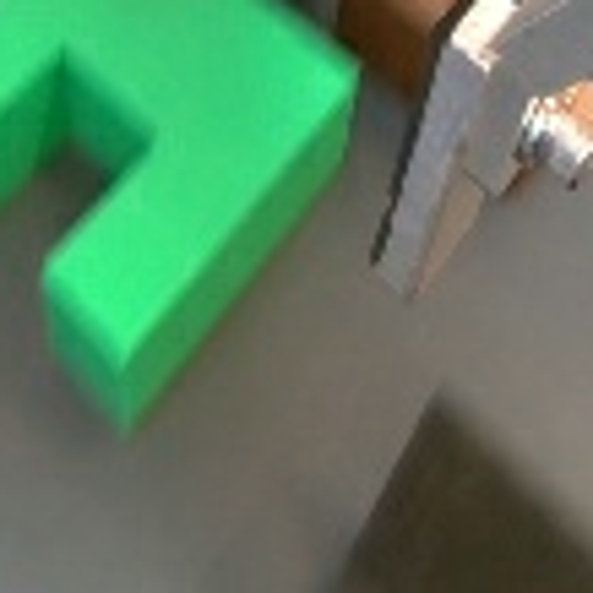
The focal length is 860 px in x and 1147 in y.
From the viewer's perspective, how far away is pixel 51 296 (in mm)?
215

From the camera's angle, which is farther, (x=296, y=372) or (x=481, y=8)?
(x=296, y=372)

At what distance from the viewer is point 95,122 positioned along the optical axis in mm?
254

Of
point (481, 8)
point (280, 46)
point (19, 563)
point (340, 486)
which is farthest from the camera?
point (280, 46)

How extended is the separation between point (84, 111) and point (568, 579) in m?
0.162

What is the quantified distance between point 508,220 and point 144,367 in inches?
4.93

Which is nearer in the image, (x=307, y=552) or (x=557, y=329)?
(x=307, y=552)

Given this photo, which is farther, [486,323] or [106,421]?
[486,323]

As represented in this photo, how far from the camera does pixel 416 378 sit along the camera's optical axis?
25.0 cm

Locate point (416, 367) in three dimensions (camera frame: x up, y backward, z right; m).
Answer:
(-0.015, -0.251, 0.033)

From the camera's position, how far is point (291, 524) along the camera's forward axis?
0.741 ft

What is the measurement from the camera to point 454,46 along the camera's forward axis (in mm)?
109

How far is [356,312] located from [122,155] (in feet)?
0.256

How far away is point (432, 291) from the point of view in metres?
0.263

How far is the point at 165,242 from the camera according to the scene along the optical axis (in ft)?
0.724

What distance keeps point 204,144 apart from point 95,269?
0.043m

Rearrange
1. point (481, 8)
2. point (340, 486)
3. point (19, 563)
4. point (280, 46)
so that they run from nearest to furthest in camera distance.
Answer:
point (481, 8) < point (19, 563) < point (340, 486) < point (280, 46)

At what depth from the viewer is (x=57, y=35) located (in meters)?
0.246

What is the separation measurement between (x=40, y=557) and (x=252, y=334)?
0.248 ft

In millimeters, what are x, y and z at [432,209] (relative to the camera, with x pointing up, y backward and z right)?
(10, -126, 19)

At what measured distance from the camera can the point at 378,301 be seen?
0.849ft

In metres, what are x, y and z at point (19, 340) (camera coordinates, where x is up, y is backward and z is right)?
(-0.010, -0.236, -0.079)

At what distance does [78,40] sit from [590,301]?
0.164 m
